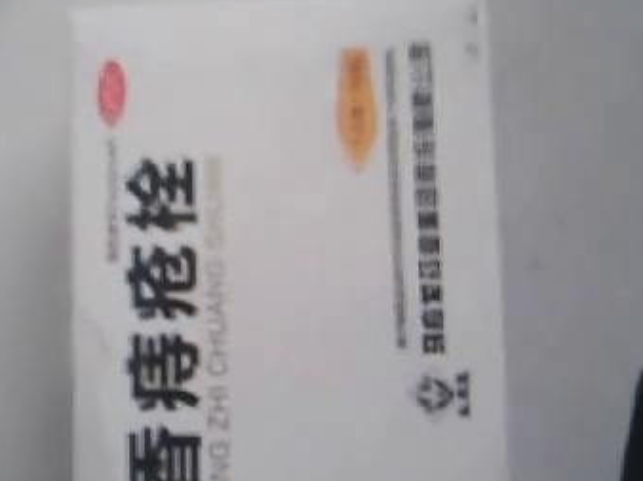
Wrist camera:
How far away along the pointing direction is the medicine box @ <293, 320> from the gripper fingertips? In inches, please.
0.2
